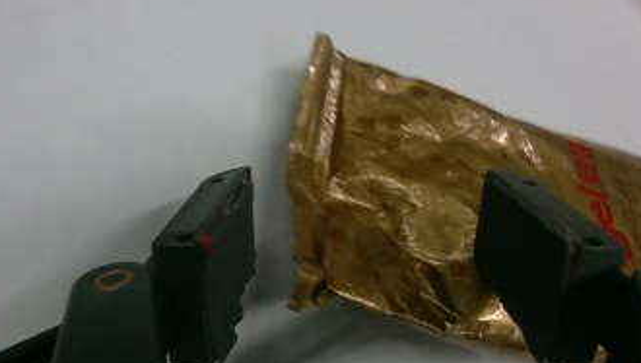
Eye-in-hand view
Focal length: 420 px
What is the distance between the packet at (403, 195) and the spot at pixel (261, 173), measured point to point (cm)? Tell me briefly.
Around 4.4 centimeters.
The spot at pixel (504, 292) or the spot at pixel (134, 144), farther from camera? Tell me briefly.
The spot at pixel (134, 144) is the more distant one.
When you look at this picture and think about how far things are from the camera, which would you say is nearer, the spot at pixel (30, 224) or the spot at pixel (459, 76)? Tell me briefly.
That's the spot at pixel (30, 224).
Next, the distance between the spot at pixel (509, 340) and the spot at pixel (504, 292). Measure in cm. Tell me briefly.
About 1.3 centimeters, straight-line.
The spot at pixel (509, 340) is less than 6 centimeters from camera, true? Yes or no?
No
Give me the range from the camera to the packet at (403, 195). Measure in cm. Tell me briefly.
Maybe 11.3 centimeters.
